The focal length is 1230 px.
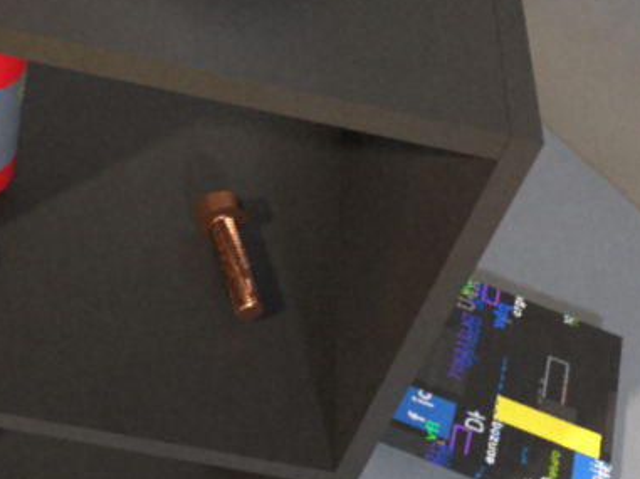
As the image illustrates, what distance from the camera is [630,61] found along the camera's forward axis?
3.516 feet

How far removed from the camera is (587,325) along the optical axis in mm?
852

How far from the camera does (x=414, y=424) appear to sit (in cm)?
75.8

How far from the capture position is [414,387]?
0.777m

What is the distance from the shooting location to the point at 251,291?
0.530m

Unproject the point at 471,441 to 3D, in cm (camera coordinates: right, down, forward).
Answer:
(9.2, 12.2, 76.1)

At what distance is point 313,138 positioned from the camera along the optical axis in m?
0.628

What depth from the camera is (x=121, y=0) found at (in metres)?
0.357

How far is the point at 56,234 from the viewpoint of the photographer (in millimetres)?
542

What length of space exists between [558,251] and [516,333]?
11.6cm

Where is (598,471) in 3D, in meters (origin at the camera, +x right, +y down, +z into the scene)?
(0.171, 0.142, 0.773)

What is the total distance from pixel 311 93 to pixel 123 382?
0.196 meters

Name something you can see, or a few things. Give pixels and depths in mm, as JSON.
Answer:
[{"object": "bolt", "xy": [225, 229], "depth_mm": 549}]
